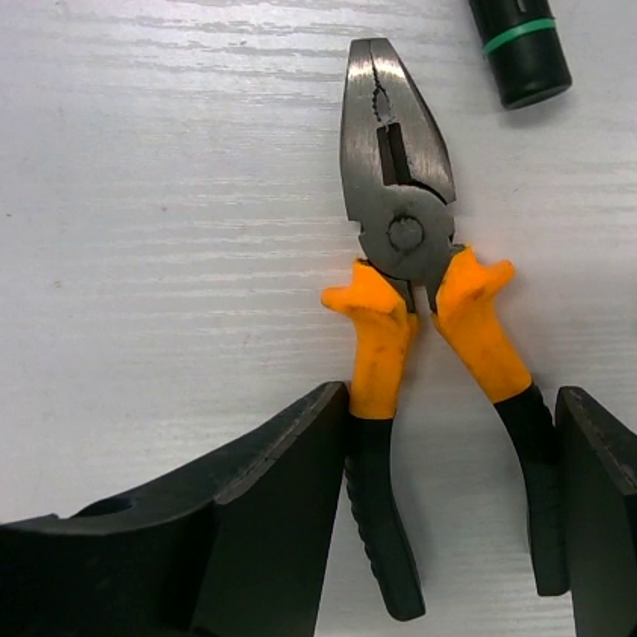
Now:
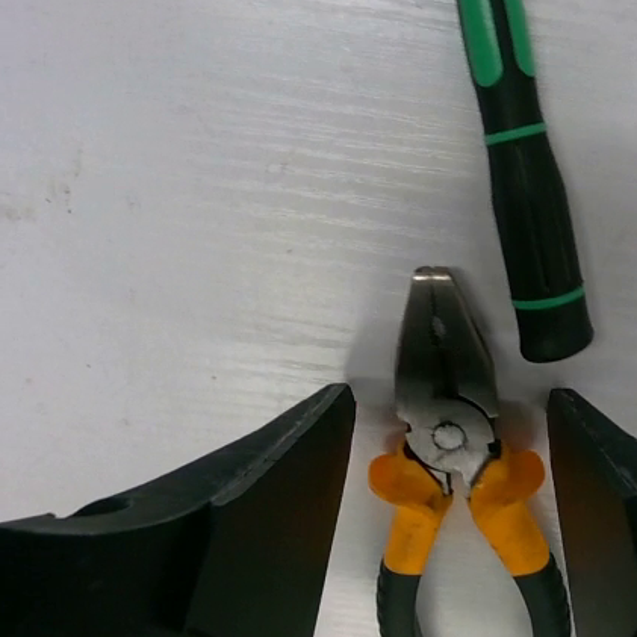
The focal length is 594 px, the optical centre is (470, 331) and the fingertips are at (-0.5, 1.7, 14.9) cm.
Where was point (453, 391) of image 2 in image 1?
[405, 176]
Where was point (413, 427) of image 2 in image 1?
[366, 227]
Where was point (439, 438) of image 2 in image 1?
[395, 236]
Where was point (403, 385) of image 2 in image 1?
[349, 176]
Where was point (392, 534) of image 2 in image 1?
[355, 369]
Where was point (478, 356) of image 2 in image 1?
[430, 130]
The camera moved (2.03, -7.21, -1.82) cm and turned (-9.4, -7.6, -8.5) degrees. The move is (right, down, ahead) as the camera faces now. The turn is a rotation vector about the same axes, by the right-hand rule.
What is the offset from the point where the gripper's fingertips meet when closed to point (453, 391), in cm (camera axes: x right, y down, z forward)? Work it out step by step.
In image 1: (405, 176)
Lens distortion: small
Corrected for the turn = (405, 176) rotated by (9.4, 7.6, 8.5) degrees = (515, 65)
Disparity in y = 65 - 391 = -326 px
Pixels from centre = 65 - 331 = -266 px
Depth = (focal length × move down - pixels from centre × move ahead) / disparity = (594 × (-7.21) - (-266) × (-1.82)) / (-326) = (-4282.74 - 484.12) / (-326) = -4766.86 / (-326) = 14.6 cm
Right of the camera = (x - centre x) × depth / focal length = (453 - 470) × 14.6 / 594 = -0.4 cm
Down from the camera = (y - centre y) × depth / focal length = (391 - 331) × 14.6 / 594 = 1.5 cm
Offset = (right, down, depth) - fingertips = (-0.4, 1.5, 14.6) - (-0.5, 1.7, 14.9) = (0.1, -0.2, -0.3) cm
Would closing now pinch that exact spot? yes
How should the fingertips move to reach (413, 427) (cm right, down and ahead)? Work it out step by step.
In image 1: (366, 227)
Lens distortion: small
Corrected for the turn = (366, 227) rotated by (9.4, 7.6, 8.5) degrees = (467, 116)
Disparity in y = 116 - 427 = -311 px
Pixels from centre = 116 - 331 = -215 px
Depth = (focal length × move down - pixels from centre × move ahead) / disparity = (594 × (-7.21) - (-215) × (-1.82)) / (-311) = (-4282.74 - 391.3) / (-311) = -4674.04 / (-311) = 15.0 cm
Right of the camera = (x - centre x) × depth / focal length = (413 - 470) × 15.0 / 594 = -1.4 cm
Down from the camera = (y - centre y) × depth / focal length = (427 - 331) × 15.0 / 594 = 2.4 cm
Offset = (right, down, depth) - fingertips = (-1.4, 2.4, 15.0) - (-0.5, 1.7, 14.9) = (-0.9, 0.7, 0.1) cm
Would closing now pinch that exact spot? yes
